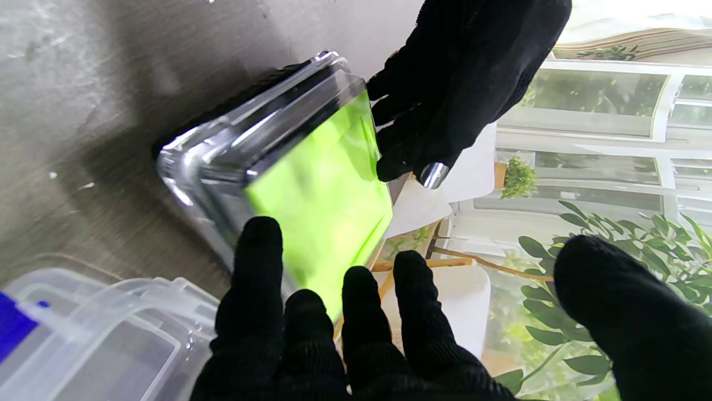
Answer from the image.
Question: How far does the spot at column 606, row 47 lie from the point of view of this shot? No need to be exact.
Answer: The spot at column 606, row 47 sits about 1347 millimeters away.

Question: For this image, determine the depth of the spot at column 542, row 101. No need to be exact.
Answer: Its depth is about 682 millimeters.

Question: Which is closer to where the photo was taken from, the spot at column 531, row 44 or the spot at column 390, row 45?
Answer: That's the spot at column 531, row 44.

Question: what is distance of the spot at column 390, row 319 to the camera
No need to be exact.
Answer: 442 millimeters or so.

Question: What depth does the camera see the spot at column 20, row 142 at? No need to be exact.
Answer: 116 millimeters, roughly.

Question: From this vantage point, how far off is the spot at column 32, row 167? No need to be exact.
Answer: The camera is 121 millimeters from the spot at column 32, row 167.

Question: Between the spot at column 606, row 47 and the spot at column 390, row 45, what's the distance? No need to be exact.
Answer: I get 1458 millimeters.

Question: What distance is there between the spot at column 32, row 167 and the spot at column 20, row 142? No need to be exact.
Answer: ~11 millimeters

